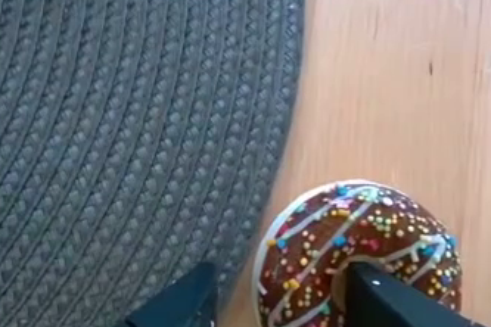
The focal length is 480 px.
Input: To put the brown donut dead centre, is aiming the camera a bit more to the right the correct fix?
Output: yes
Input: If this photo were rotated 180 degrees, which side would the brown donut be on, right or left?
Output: left
